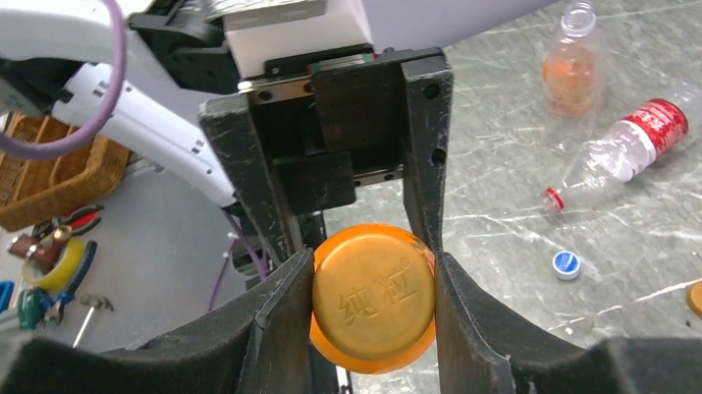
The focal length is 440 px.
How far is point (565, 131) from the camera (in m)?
0.609
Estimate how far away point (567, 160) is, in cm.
58.6
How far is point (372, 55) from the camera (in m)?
0.197
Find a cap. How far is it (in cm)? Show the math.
Location: (372, 293)
Opposite edges: (372, 224), (372, 373)
Span in pixels = 373 - 224 = 149 px
Physical span ~ 4.7 cm
Depth = focal length * physical span / span in pixels = 440 * 4.7 / 149 = 13.9 cm
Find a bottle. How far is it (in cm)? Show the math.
Location: (612, 157)
Opposite edges: (545, 207), (701, 91)
Span in pixels = sqrt((701 - 545)**2 + (207 - 91)**2) = 194 px
Physical span ~ 22.9 cm
Depth = focal length * physical span / span in pixels = 440 * 22.9 / 194 = 51.9 cm
